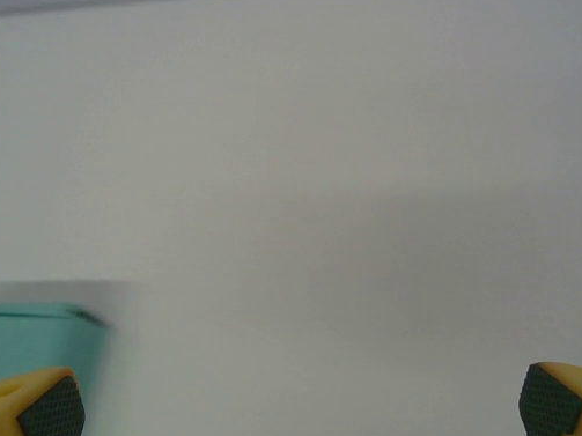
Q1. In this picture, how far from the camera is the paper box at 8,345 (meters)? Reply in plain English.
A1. Estimated at 0.259 metres.

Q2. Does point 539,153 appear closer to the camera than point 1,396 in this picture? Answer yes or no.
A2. No.

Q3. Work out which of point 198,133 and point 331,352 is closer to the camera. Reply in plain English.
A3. Point 331,352 is nearer.

